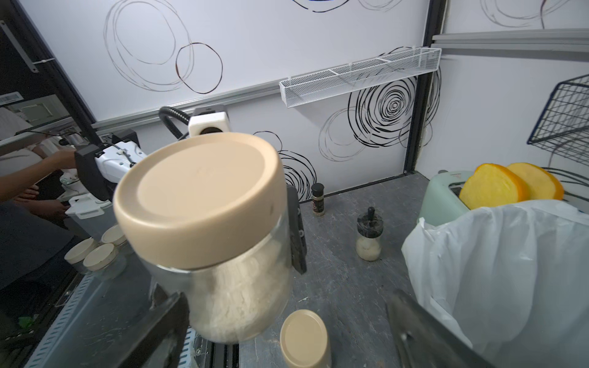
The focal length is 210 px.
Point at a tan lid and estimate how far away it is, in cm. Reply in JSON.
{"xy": [199, 201], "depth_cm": 8.5}
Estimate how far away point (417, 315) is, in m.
0.076
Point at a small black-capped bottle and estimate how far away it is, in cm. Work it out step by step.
Position in the image: (317, 187)
Opposite edges: (317, 182), (318, 216)
Size in pixels = sqrt((318 - 317)^2 + (216 - 182)^2) = 34 px
True size: about 11.2 cm
Distance = focal length * true size / size in pixels = 210 * 11.2 / 34 = 69.2 cm
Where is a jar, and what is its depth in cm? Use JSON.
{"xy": [105, 262], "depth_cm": 61.0}
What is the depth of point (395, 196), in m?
0.722
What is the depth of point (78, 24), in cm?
47.9
